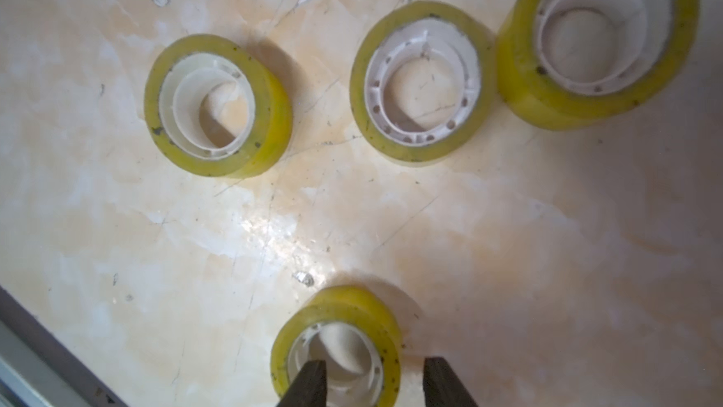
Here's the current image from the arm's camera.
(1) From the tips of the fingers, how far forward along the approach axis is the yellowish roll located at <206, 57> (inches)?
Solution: 1.9 in.
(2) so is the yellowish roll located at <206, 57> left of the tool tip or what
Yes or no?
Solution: yes
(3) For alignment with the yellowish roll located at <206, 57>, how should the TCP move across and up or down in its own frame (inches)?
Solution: Left 2.3 in and up 3.7 in.
